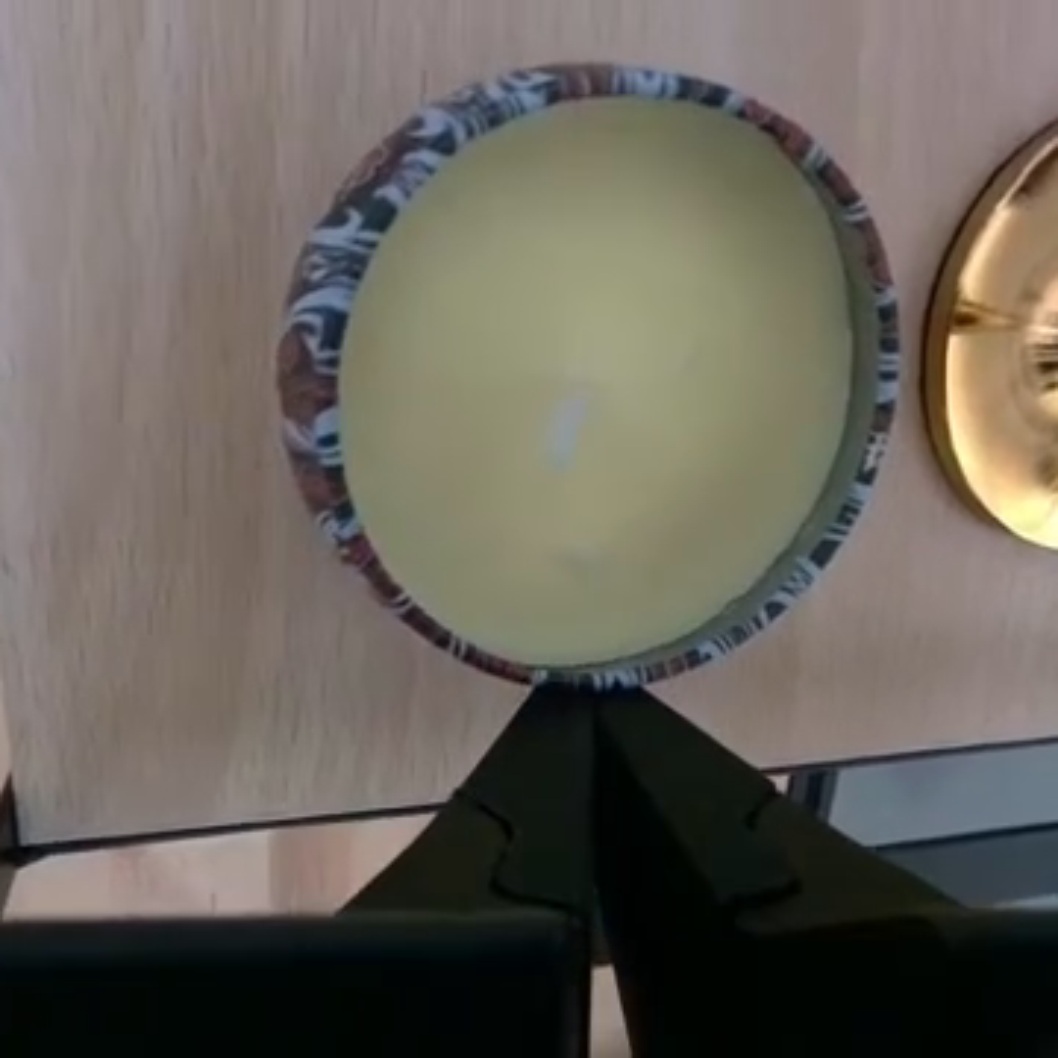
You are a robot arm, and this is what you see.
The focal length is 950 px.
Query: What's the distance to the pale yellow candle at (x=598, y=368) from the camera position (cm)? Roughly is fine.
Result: Roughly 9 centimetres.
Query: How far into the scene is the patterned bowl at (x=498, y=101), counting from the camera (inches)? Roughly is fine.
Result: The camera is 3 inches from the patterned bowl at (x=498, y=101).
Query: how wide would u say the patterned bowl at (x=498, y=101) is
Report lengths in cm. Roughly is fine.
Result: I'd put it at 6 centimetres.
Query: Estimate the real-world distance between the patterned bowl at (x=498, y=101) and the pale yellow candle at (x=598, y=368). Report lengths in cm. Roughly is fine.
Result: 3 centimetres
